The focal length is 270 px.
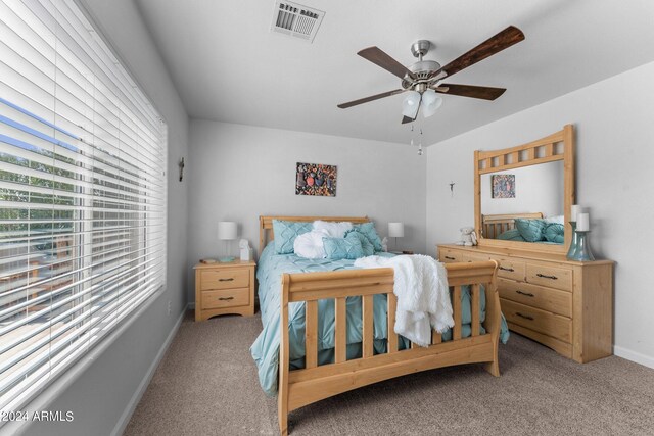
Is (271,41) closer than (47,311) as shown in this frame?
No

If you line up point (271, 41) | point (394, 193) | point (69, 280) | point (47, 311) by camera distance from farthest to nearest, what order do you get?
1. point (394, 193)
2. point (271, 41)
3. point (69, 280)
4. point (47, 311)

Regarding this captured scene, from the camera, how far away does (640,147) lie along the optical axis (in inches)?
86.7

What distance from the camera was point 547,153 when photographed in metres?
2.75

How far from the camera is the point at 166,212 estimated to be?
2332mm

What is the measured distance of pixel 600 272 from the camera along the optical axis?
227cm

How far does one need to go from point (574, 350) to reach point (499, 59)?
7.81ft

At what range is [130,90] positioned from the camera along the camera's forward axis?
63.8 inches

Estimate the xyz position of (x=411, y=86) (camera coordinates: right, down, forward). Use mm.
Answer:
(576, -901, 1863)

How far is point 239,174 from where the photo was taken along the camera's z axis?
11.8 feet

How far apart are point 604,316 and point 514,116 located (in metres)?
2.17

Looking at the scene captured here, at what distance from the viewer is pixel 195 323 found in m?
2.91

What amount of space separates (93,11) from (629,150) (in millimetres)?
3671

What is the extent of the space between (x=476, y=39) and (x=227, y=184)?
297 cm

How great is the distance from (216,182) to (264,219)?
0.77 m

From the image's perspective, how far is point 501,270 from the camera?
2.85 meters

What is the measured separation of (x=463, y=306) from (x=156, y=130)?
8.76 feet

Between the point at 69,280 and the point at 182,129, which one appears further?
the point at 182,129

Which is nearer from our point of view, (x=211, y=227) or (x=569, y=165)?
(x=569, y=165)

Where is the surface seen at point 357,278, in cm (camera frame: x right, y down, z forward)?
(18, 35, 159)

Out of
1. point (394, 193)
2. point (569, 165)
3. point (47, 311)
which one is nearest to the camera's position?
point (47, 311)

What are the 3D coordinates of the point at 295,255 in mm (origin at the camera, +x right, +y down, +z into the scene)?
(-349, 424, 3055)

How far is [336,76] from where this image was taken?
2316 millimetres
